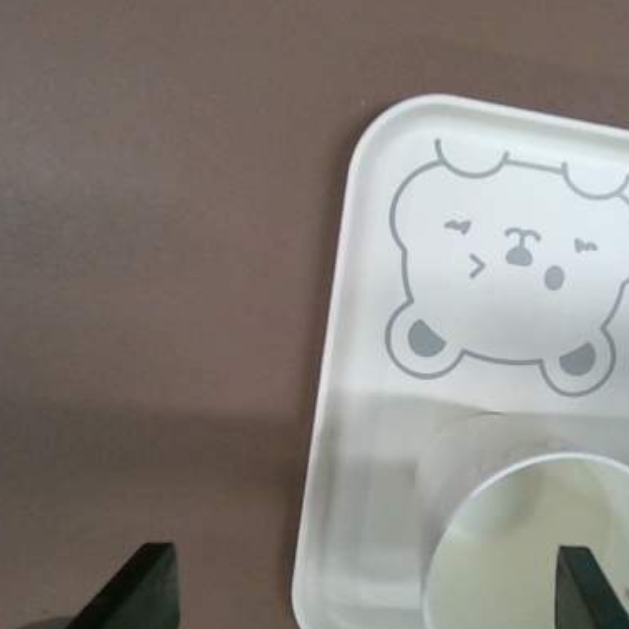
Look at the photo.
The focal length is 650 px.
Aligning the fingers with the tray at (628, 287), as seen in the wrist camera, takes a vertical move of 2.9 inches up.
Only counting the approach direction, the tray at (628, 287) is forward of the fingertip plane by 4.0 inches.
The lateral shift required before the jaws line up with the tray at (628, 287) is 3.9 inches to the right.
